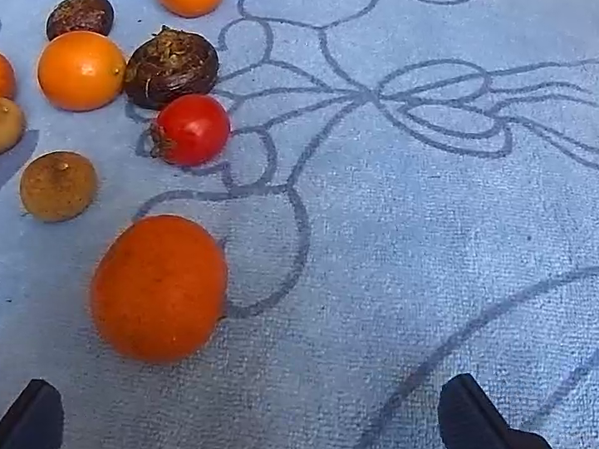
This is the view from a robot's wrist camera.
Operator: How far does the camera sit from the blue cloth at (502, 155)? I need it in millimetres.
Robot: 178mm.
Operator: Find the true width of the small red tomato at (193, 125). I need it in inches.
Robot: 1in.
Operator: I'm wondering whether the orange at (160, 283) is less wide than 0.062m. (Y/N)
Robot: Y.
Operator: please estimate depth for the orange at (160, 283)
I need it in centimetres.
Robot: 13cm.
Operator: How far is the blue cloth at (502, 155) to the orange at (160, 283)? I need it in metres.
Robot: 0.14m.
